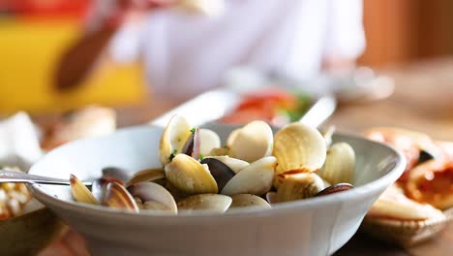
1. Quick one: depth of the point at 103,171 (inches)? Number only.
27.8
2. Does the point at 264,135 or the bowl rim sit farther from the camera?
point at 264,135
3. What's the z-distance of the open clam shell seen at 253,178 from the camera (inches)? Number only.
24.2
